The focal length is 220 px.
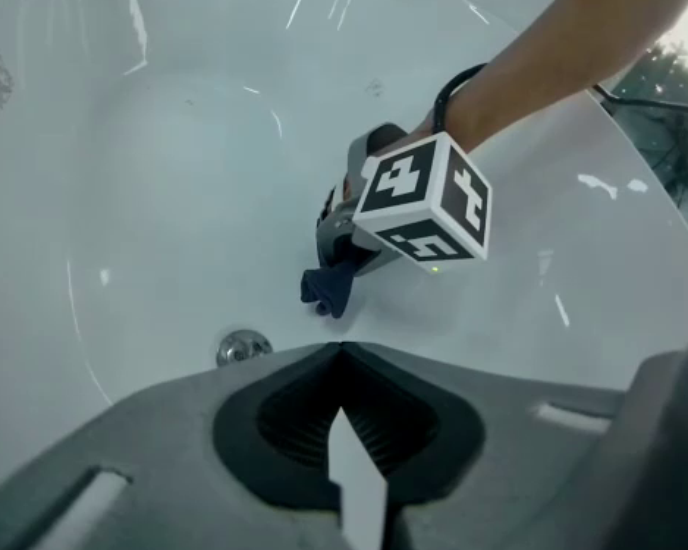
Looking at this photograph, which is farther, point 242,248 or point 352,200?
point 242,248

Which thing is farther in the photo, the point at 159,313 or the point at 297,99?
the point at 297,99

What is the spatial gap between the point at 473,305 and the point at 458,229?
16.8cm

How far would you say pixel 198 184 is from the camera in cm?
29.2

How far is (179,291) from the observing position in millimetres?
238

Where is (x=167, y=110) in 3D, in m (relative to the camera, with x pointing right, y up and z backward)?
(-0.365, 0.320, -0.299)

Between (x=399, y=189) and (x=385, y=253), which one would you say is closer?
(x=399, y=189)

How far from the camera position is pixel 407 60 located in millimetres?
241

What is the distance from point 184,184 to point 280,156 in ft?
0.61

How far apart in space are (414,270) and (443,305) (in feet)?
0.19

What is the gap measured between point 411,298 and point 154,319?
31.7cm

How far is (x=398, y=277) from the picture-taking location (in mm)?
300

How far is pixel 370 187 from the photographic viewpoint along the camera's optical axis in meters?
0.15

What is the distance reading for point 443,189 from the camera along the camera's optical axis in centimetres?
11.4

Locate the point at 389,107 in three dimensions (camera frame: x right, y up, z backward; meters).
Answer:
(0.073, 0.259, -0.281)

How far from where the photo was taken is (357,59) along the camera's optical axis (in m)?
0.29

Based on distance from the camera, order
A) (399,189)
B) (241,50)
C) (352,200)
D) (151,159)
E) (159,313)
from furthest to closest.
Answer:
(241,50)
(151,159)
(159,313)
(352,200)
(399,189)

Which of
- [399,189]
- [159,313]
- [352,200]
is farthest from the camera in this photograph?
[159,313]

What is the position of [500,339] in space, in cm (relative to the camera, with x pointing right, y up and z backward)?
(18.3, -8.1, -23.0)

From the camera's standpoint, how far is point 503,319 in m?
0.23

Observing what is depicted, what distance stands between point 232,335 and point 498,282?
322mm

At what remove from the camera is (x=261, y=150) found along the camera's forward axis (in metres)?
0.37

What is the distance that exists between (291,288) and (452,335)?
0.723 feet
